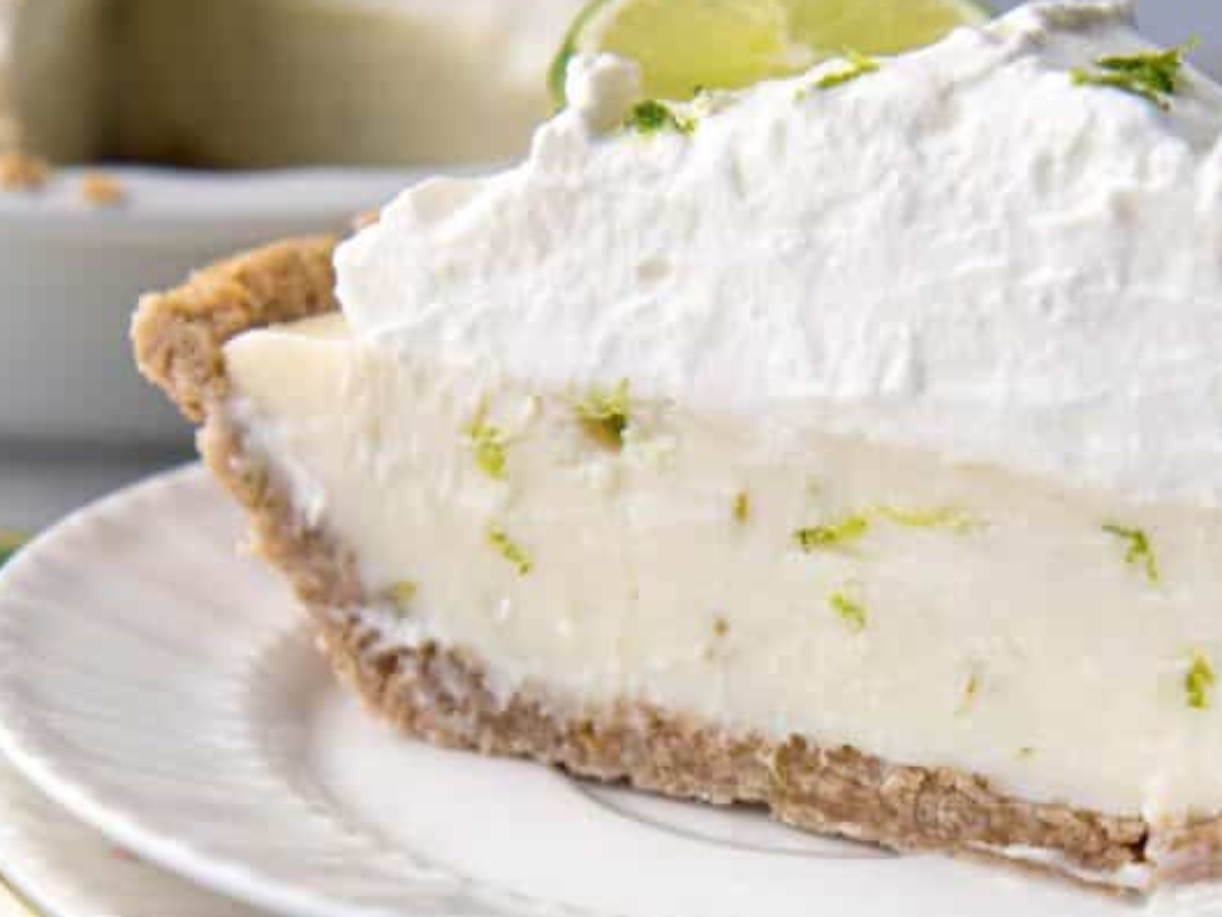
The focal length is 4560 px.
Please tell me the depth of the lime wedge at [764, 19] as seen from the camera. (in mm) 446 mm
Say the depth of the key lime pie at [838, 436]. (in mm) 410 mm
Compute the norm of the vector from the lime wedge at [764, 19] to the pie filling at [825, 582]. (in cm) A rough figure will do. 6 cm
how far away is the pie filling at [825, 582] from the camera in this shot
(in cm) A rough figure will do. 42 cm
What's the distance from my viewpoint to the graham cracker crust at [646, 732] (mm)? 428 mm
